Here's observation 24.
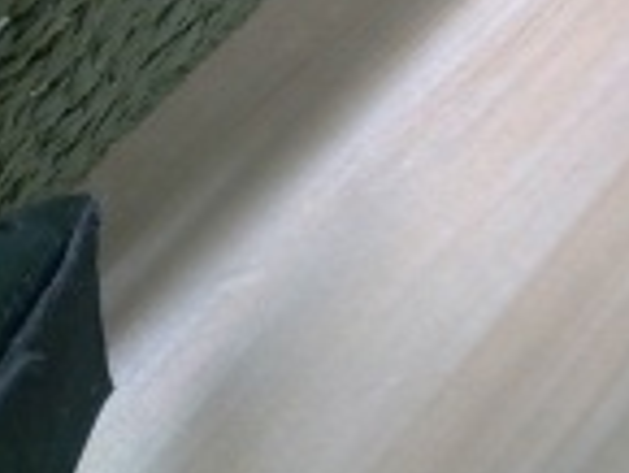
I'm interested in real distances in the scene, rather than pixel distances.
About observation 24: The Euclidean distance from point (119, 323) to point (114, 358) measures 0.2 inches.
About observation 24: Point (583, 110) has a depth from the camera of 7.0 inches.
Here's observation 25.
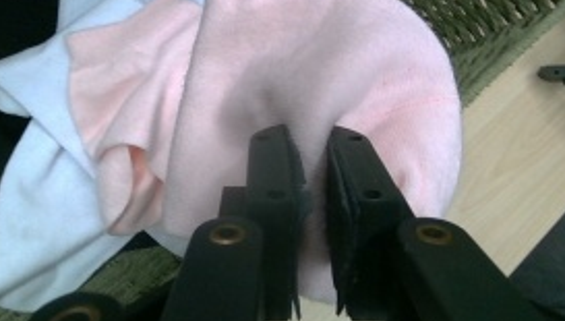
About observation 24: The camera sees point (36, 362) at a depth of 3.2 inches.
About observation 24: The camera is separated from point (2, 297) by 3.1 inches.
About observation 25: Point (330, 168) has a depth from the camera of 3.8 inches.
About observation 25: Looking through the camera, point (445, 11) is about 11.4 inches away.
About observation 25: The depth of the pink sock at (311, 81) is 4.5 inches.
